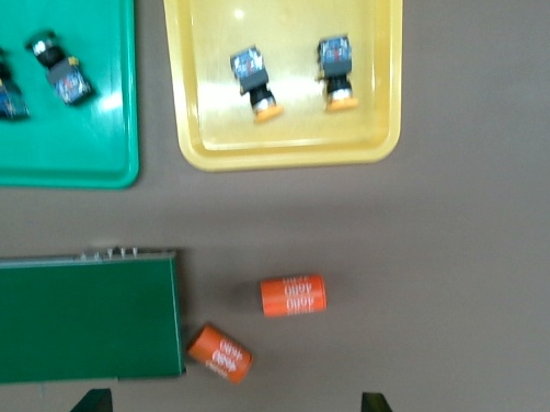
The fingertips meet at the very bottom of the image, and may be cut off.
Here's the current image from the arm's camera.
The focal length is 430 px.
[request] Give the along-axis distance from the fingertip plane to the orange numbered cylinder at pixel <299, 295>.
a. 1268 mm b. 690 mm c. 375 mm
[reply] c
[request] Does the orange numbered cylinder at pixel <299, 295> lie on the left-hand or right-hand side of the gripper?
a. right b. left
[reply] a
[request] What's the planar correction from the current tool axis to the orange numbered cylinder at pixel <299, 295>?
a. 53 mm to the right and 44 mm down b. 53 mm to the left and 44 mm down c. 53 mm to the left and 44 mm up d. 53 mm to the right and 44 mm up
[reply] a
